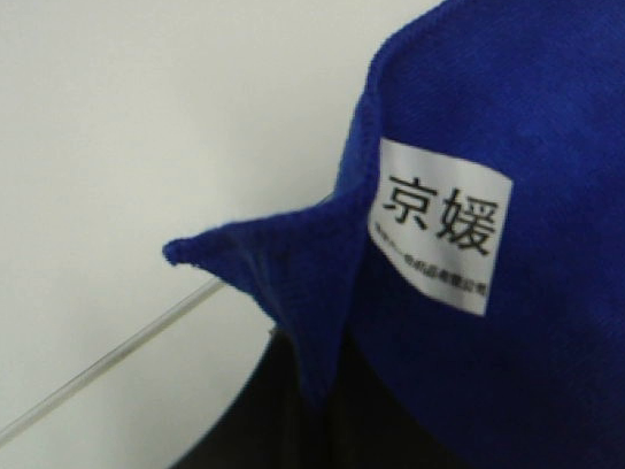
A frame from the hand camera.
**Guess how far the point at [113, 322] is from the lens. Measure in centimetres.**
18.6

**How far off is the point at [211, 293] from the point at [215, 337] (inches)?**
0.6

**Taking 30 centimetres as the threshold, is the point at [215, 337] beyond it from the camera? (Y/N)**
N

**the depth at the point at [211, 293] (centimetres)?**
18.0

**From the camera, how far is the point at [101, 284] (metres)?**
0.194

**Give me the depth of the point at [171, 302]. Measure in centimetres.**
18.3

